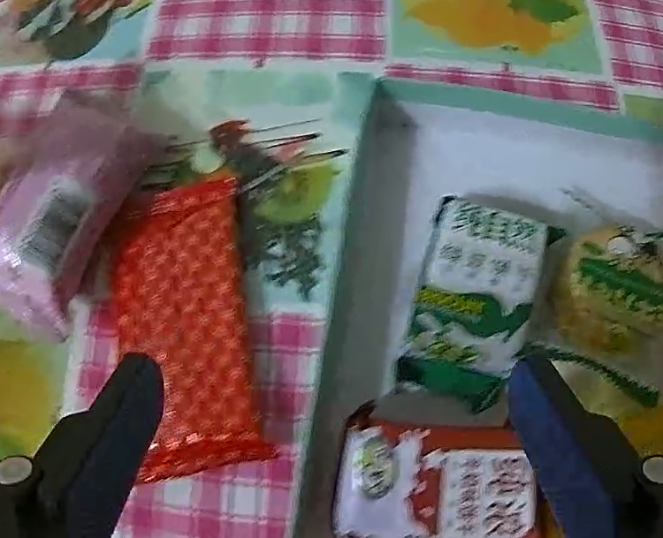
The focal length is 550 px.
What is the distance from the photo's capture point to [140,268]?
213 millimetres

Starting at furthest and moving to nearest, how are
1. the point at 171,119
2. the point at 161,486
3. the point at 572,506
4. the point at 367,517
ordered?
the point at 171,119 > the point at 161,486 > the point at 367,517 > the point at 572,506

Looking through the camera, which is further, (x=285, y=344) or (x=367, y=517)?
(x=285, y=344)

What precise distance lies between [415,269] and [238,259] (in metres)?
0.071

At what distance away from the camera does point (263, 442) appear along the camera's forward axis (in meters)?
0.187

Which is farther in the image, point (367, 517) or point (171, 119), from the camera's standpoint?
point (171, 119)

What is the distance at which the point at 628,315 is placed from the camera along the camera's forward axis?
183mm

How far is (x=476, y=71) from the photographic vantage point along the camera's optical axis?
9.77 inches

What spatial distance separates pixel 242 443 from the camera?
0.186m

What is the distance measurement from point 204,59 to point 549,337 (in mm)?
205

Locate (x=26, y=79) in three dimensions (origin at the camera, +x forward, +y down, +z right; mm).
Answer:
(255, -102, -171)

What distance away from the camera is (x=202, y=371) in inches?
7.72

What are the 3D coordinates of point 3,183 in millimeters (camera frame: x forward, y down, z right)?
(208, -35, -147)

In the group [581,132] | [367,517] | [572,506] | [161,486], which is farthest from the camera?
[581,132]

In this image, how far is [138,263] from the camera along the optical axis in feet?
0.701

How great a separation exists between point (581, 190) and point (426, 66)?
0.095m

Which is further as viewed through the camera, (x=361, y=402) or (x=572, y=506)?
(x=361, y=402)

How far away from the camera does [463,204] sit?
19.9cm

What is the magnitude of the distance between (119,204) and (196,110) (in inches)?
2.41

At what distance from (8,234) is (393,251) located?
6.12 inches

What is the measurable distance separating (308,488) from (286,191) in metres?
0.123

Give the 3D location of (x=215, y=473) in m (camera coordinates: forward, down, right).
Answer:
(0.194, 0.078, -0.044)

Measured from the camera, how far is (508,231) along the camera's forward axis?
193 mm
